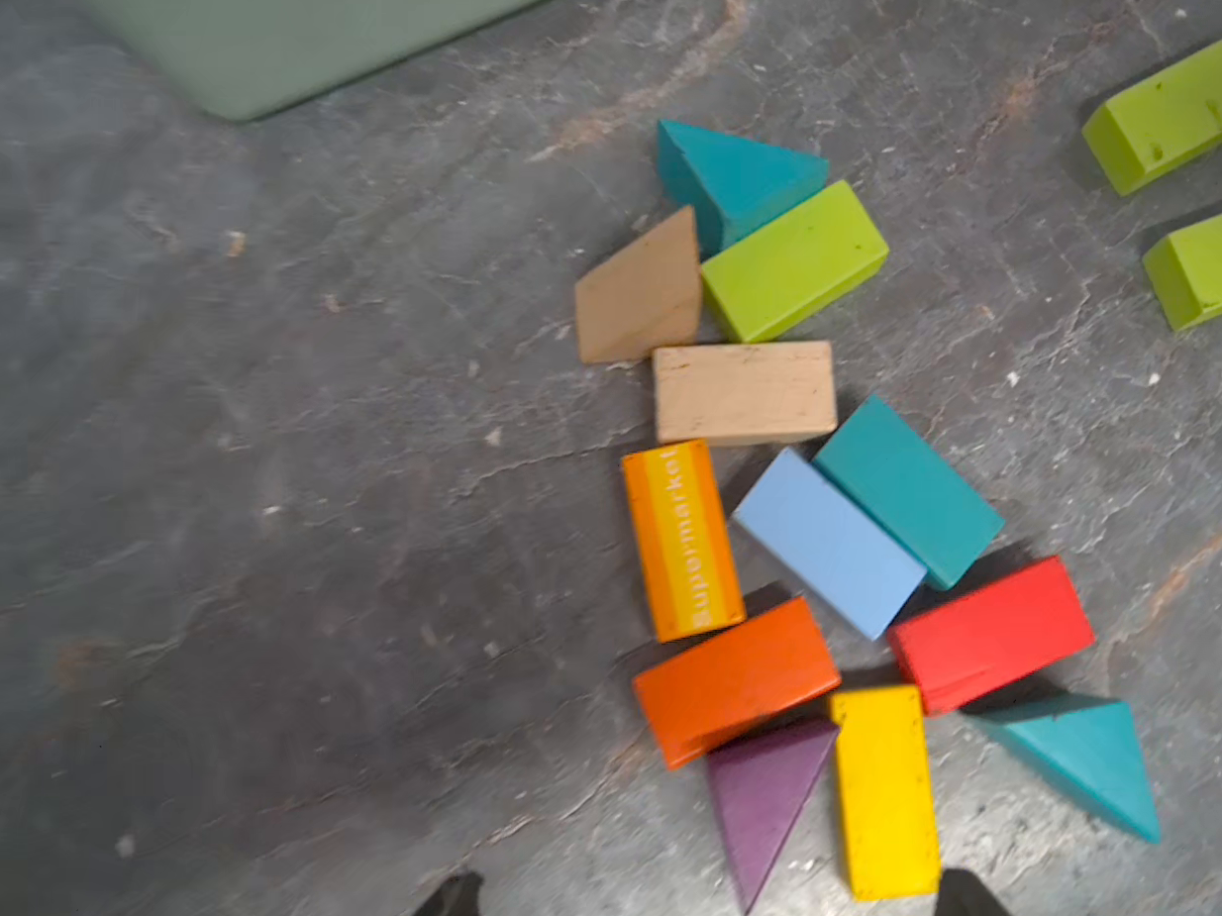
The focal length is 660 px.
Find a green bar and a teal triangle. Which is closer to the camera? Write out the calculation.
Green bar: at (1204, 98), depth ≈ 23.9 cm
Teal triangle: at (1072, 737), depth ≈ 19.8 cm
Depths: 19.8 < 23.9
Closer: teal triangle
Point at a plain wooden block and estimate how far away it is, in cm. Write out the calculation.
Position in the image: (736, 395)
Edges: (655, 397), (834, 391)
Span in the image = √((834 − 655)² + (397 − 391)²) = 179 px
True span ≈ 5.9 cm
Distance from the camera = focal length × true span / span in the image = 660 × 5.9 / 179 = 21.8 cm
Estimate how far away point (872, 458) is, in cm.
22.0
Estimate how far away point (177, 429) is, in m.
0.225
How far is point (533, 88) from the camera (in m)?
0.244
